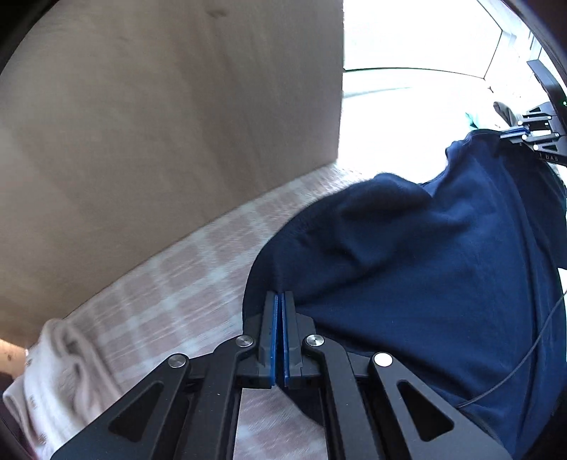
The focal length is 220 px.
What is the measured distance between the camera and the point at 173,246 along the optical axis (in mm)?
168

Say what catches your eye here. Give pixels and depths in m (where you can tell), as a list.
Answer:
- dark navy garment (425, 265): 0.134 m
- pale cloth (63, 371)

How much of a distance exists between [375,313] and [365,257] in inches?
1.44

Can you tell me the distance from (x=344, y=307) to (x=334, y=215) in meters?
0.059

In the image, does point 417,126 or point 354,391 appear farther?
point 417,126

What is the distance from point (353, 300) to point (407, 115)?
0.257 meters

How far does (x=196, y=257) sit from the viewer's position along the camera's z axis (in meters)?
0.162

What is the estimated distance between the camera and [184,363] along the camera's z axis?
59mm

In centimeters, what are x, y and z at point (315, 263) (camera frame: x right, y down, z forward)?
(2.1, 1.6, 13.1)

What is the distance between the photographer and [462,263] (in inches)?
5.19

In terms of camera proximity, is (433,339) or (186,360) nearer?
(186,360)

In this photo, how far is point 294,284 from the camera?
0.124 m

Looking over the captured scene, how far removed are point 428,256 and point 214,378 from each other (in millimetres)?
158

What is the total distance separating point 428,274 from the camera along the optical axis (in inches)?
5.15

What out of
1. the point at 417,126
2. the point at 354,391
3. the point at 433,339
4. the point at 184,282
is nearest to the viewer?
the point at 354,391

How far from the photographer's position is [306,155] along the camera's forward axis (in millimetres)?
179

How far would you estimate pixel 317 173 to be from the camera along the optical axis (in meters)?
0.187

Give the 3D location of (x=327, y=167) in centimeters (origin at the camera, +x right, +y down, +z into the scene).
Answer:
(4.3, -6.4, 18.9)
